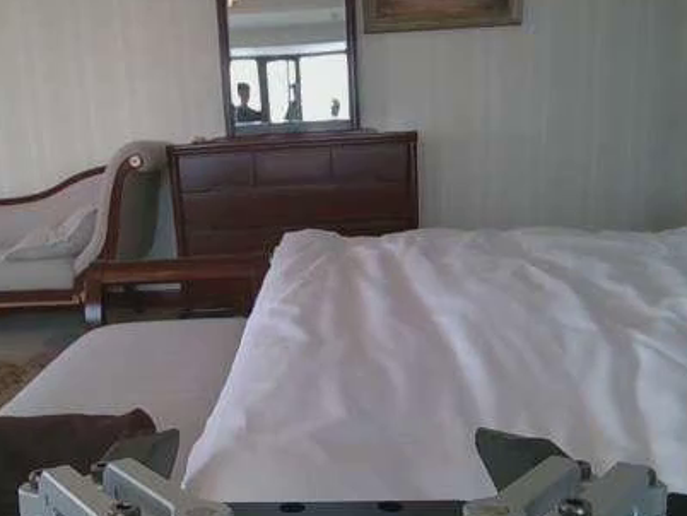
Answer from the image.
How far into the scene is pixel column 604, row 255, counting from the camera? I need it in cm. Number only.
134.9

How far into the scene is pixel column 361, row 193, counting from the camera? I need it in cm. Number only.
312.8

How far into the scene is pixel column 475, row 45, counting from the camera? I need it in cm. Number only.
352.2

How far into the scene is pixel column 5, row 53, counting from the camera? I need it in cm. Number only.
336.2

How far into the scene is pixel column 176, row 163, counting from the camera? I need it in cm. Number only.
305.1

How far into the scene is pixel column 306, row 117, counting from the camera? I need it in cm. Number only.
349.4

